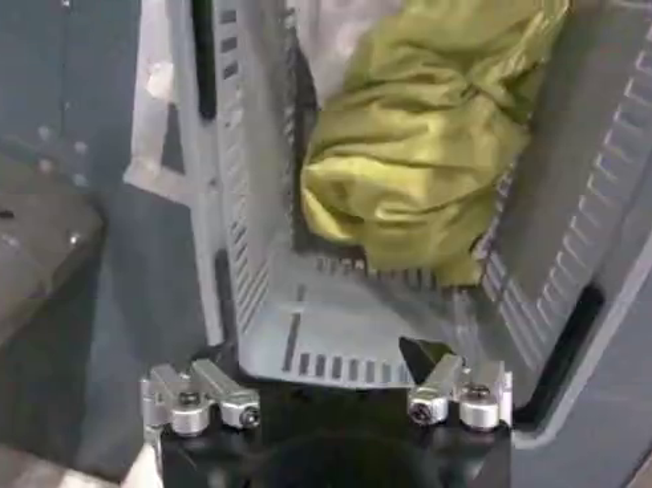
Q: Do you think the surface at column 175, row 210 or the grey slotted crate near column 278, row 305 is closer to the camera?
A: grey slotted crate near column 278, row 305
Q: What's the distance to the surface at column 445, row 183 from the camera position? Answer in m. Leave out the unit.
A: 0.44
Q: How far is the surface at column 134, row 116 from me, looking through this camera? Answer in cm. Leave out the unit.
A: 58
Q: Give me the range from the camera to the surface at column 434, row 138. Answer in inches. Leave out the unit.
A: 17
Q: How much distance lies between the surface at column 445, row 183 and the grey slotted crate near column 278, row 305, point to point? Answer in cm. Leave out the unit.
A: 23
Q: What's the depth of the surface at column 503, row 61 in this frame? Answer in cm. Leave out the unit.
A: 40
